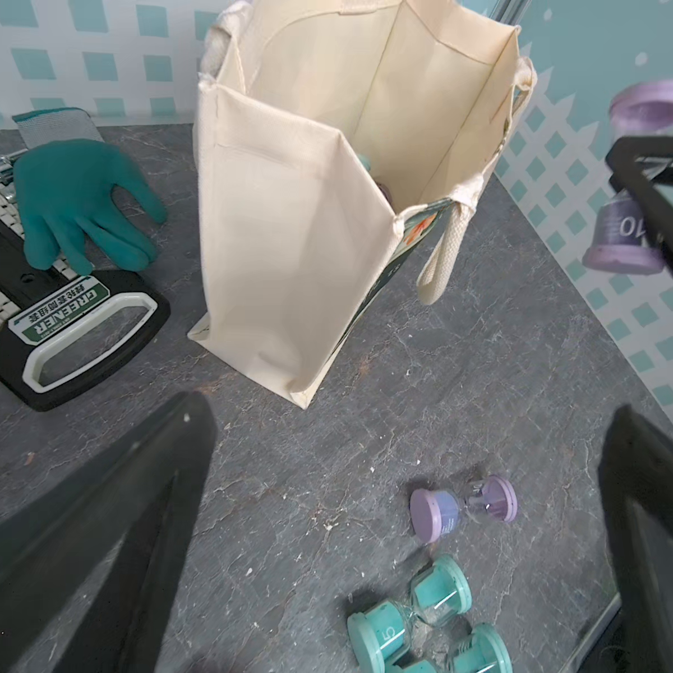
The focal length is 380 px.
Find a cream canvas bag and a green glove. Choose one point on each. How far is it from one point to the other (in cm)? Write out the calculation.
Cream canvas bag: at (402, 82), depth ≈ 36.4 cm
Green glove: at (69, 174), depth ≈ 34.9 cm
Gap in the image plane ≈ 32.3 cm
Depth gap = 36.4 - 34.9 = 1.5 cm
Distance = √(gap in the image plane² + depth gap²) = √(32.3² + 1.5²) = 32.3 cm
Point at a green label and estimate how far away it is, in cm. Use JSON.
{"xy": [69, 302], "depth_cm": 32.6}
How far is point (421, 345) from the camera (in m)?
0.468
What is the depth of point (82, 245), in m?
0.347
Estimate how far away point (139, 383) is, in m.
0.343
